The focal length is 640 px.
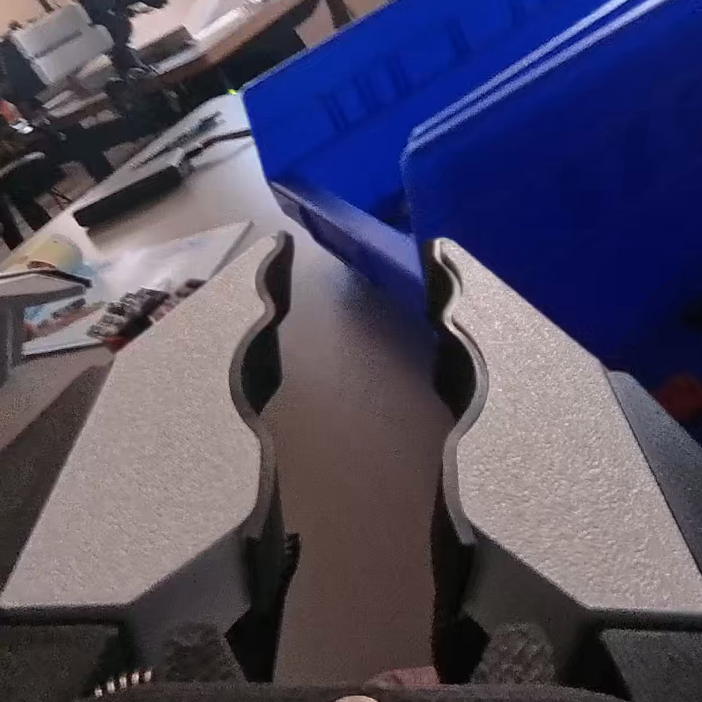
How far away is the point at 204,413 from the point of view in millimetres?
87

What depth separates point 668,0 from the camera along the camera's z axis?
0.174 m

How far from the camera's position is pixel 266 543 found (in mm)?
77

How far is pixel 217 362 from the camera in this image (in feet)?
0.315

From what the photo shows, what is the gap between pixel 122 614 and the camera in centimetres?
6.6

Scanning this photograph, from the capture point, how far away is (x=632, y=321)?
0.217m

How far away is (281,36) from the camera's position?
1576 millimetres

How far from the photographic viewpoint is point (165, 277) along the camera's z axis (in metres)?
0.471
